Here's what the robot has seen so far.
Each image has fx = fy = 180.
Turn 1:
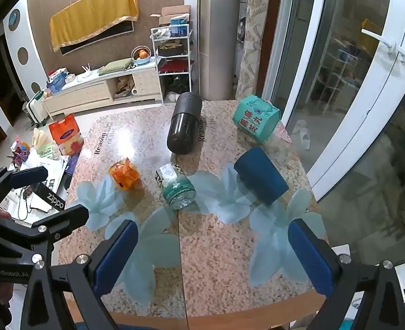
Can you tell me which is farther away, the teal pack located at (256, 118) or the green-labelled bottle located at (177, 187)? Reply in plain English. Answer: Depth comparison of the teal pack located at (256, 118) and the green-labelled bottle located at (177, 187): the farther is the teal pack.
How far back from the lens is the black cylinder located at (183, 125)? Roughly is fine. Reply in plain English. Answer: Relative to the camera, the black cylinder located at (183, 125) sits at a depth of 43 centimeters.
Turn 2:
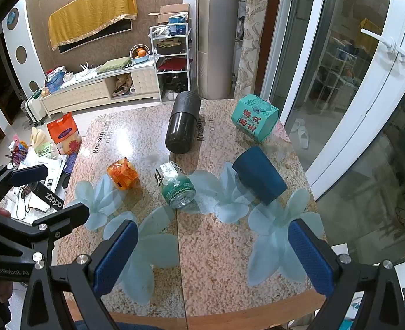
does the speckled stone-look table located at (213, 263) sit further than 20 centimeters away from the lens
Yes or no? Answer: yes
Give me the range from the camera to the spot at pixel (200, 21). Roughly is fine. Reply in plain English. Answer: The z-distance from the camera to the spot at pixel (200, 21) is 117 centimeters.
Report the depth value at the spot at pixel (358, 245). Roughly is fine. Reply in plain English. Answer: From the look of it, the spot at pixel (358, 245) is 54 centimeters from the camera.
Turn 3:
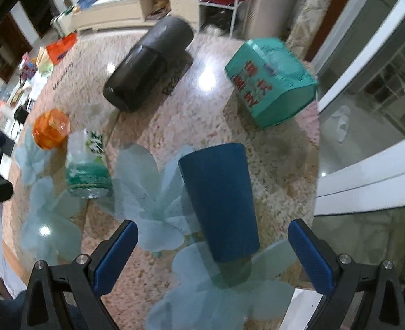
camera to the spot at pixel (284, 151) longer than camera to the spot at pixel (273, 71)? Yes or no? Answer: yes
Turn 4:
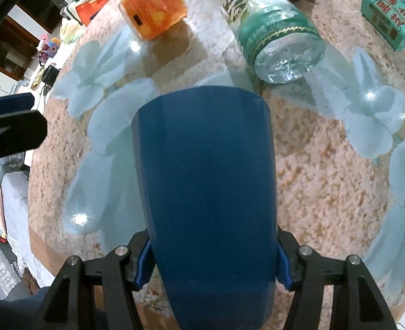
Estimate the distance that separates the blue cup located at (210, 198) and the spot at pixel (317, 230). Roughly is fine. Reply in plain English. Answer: The distance of the blue cup located at (210, 198) from the spot at pixel (317, 230) is about 11 centimeters.
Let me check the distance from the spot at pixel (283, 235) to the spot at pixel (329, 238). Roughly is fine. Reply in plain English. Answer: Taking depth into account, the spot at pixel (283, 235) and the spot at pixel (329, 238) are 7 centimeters apart.
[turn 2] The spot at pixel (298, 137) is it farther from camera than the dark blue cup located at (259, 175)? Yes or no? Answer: yes
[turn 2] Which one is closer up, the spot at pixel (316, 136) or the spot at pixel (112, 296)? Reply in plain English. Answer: Of the spot at pixel (316, 136) and the spot at pixel (112, 296), the shallower in depth is the spot at pixel (112, 296).
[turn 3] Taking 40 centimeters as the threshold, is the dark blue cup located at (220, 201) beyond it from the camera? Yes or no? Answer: no
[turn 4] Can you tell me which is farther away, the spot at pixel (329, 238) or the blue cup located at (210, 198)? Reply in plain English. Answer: Checking the spot at pixel (329, 238) against the blue cup located at (210, 198), the farther from the camera turns out to be the spot at pixel (329, 238).
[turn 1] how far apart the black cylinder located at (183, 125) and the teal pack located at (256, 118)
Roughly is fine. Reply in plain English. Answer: Measured point to point, the black cylinder located at (183, 125) and the teal pack located at (256, 118) are 18 centimeters apart.
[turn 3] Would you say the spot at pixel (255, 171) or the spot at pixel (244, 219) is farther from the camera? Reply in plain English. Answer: Of the spot at pixel (255, 171) and the spot at pixel (244, 219), the one with the larger depth is the spot at pixel (255, 171).
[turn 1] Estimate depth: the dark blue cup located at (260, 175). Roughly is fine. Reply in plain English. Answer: The distance between the lens and the dark blue cup located at (260, 175) is 35 centimeters.
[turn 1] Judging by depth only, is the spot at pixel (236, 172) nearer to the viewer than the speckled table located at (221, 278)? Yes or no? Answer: no
